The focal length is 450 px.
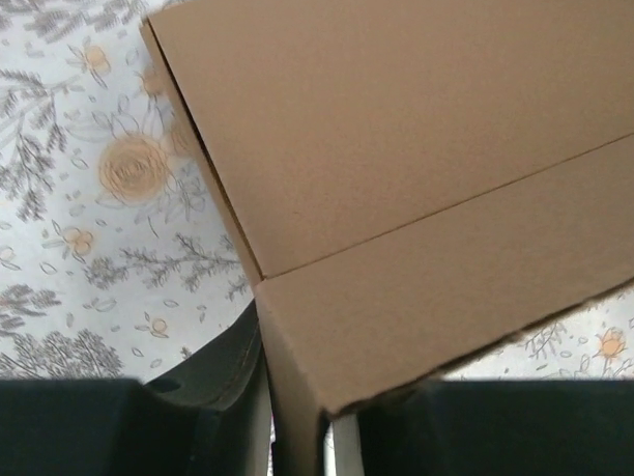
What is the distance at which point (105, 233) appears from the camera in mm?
255

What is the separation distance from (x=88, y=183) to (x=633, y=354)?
0.364m

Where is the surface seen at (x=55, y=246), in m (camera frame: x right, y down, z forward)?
(-0.150, 0.005, 0.251)

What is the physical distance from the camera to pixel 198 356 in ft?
0.296

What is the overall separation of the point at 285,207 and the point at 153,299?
4.79 inches

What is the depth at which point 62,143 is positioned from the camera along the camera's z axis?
256 millimetres

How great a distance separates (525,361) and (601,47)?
0.606 ft

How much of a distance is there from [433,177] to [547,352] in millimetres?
178

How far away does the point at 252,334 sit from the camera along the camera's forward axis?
0.341 ft

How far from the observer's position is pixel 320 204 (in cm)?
17.8

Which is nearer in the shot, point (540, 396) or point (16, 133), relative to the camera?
point (540, 396)

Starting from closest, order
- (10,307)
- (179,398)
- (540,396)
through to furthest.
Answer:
(540,396) < (179,398) < (10,307)

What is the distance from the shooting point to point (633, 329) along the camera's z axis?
0.976ft

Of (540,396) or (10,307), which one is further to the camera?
(10,307)

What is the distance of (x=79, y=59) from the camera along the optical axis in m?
0.262

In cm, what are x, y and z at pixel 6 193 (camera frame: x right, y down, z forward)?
(-17.7, -2.5, 25.0)

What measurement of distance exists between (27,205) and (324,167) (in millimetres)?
182

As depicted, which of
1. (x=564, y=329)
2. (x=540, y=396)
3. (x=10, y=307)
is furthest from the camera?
(x=564, y=329)

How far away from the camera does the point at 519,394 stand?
0.033 meters

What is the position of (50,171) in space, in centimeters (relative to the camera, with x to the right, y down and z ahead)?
(-15.4, -3.8, 25.4)

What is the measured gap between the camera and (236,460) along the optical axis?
7.6cm

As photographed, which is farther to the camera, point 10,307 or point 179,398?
point 10,307

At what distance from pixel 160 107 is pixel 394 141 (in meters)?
0.154
